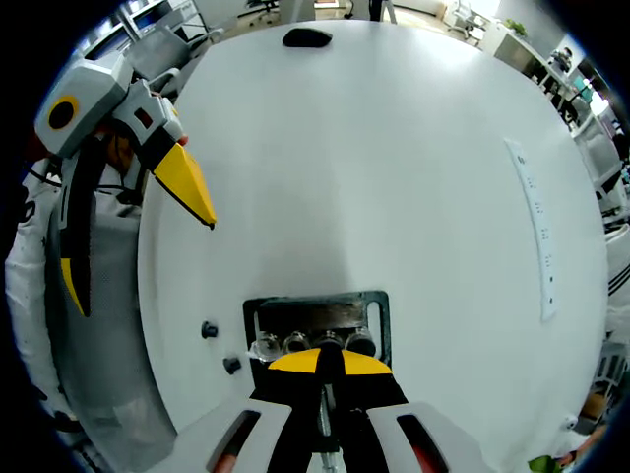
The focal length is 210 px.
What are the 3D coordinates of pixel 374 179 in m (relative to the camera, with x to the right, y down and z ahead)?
(0.051, -0.075, 0.204)

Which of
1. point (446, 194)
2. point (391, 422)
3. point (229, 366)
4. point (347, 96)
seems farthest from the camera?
point (347, 96)

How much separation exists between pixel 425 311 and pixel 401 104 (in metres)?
0.261

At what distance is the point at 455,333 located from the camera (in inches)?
7.09

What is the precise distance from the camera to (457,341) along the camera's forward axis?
179 millimetres

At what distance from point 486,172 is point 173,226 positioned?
1.335 ft

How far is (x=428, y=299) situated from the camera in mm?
186

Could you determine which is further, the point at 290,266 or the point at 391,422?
the point at 290,266

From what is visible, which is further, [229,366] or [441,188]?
[441,188]

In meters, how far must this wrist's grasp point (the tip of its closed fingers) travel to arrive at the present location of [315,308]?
0.034

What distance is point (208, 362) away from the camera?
0.602 feet

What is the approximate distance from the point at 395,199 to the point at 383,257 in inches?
2.42

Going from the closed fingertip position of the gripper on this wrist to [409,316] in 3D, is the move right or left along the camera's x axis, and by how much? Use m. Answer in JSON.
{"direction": "right", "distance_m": 0.077}

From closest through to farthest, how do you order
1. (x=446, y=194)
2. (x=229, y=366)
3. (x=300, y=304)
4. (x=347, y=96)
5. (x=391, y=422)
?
(x=391, y=422), (x=300, y=304), (x=229, y=366), (x=446, y=194), (x=347, y=96)

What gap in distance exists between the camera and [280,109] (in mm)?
222

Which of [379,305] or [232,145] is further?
[232,145]

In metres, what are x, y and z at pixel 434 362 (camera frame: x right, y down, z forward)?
(0.115, 0.115, 0.177)

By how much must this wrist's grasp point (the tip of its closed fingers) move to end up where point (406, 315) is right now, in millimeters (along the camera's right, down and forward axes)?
(74, -1, 60)

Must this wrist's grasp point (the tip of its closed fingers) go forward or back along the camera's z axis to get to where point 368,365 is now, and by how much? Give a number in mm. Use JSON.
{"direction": "back", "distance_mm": 37}

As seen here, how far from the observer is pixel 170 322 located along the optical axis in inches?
7.49

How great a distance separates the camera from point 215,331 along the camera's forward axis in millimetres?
181

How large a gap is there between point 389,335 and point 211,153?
0.291m

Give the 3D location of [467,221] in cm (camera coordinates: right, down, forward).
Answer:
(16.0, -3.5, 19.5)

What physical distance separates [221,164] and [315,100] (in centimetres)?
14.6

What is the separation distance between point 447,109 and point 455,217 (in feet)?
0.589

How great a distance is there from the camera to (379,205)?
0.656 feet

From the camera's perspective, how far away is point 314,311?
14.9cm
